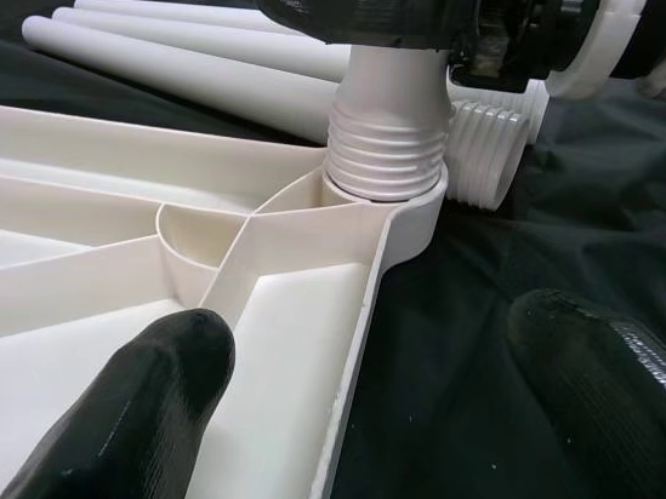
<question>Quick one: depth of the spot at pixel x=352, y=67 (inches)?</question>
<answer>7.3 inches</answer>
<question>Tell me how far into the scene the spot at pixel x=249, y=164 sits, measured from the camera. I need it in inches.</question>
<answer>9.2 inches</answer>
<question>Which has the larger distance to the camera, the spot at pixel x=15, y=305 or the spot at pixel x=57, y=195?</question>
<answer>The spot at pixel x=57, y=195</answer>
